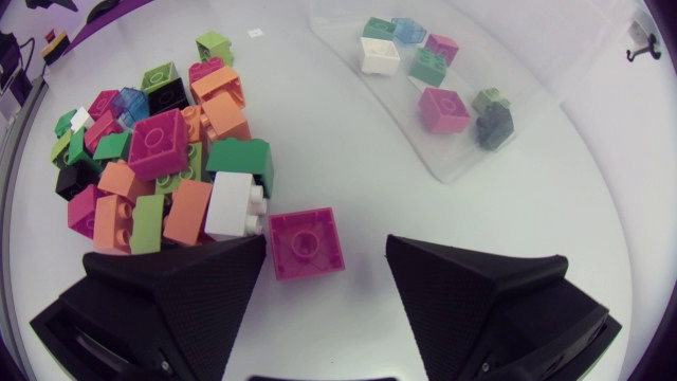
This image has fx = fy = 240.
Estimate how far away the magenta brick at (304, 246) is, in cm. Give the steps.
Physical size ≈ 3.1 cm
Endpoints: (299, 211), (310, 276)
Size in pixels = √((310 - 299)² + (276 - 211)²) = 66 px
Depth = focal length · physical size / size in pixels = 240 · 3.1 / 66 = 11.3 cm
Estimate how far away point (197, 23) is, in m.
0.241
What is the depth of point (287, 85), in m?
0.188
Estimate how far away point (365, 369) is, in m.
0.099
